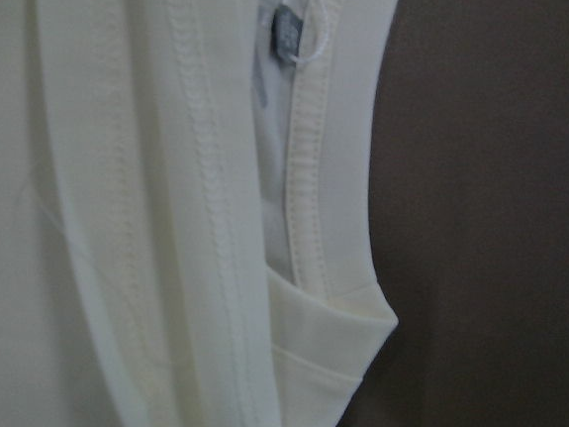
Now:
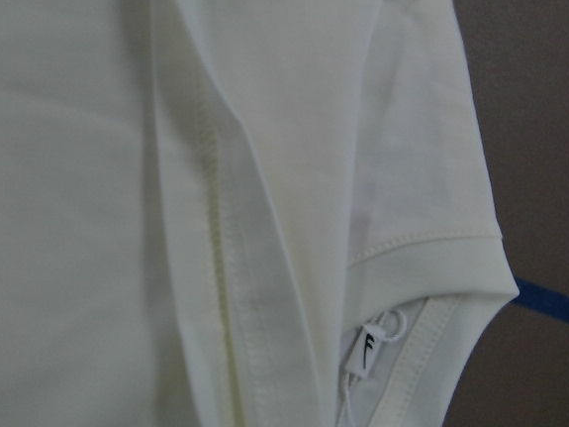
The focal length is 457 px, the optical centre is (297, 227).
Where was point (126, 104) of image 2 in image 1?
out of view
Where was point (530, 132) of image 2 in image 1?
out of view
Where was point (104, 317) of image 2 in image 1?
out of view
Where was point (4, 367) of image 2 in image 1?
out of view
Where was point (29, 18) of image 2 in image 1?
out of view
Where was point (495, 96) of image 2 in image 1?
out of view
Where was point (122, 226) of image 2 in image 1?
out of view
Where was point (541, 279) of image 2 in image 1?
out of view
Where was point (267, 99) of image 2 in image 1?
out of view
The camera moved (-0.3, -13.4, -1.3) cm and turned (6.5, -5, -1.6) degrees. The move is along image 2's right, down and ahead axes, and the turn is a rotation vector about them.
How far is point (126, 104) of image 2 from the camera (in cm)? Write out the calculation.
In image 1: out of view, so can't triangulate
Depth by eye ≈ 14.1 cm
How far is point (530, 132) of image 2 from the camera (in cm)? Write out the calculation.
In image 1: out of view, so can't triangulate
Depth by eye ≈ 17.9 cm
